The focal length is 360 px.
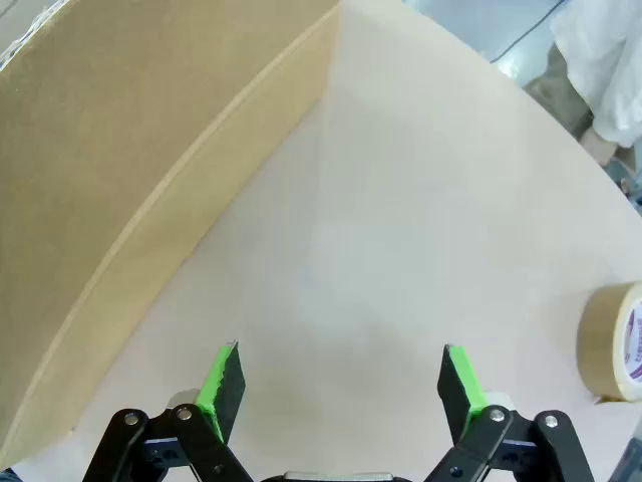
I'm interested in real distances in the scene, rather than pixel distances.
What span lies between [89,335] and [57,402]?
0.057 metres

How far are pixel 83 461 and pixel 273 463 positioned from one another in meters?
0.157

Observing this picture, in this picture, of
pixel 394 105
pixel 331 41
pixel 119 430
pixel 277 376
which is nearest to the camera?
pixel 119 430

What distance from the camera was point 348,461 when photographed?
23.3cm

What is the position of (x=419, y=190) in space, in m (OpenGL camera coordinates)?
(0.076, 0.045, -0.273)

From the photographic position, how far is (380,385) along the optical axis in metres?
0.245

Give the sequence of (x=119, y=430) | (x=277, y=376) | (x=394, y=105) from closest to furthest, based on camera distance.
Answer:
(x=119, y=430), (x=277, y=376), (x=394, y=105)

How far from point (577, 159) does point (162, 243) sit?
1.240 ft

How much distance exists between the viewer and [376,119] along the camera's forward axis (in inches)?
11.00

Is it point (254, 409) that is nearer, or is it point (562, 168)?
point (254, 409)

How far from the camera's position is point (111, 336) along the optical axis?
196mm

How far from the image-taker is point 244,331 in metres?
0.242

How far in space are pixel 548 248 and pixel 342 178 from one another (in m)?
0.192

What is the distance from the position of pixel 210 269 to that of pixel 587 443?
0.386 m

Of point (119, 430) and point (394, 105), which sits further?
point (394, 105)

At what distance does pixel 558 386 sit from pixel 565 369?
1.7cm

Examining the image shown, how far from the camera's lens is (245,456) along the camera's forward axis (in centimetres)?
22.7

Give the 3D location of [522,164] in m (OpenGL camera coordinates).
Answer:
(0.181, 0.076, -0.289)

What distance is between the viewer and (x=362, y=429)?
0.783ft

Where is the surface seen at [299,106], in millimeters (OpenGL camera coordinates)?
(-16, 101, -246)

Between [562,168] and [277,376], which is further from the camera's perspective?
[562,168]

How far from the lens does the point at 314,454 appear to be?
0.232 m

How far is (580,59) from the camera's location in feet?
1.869
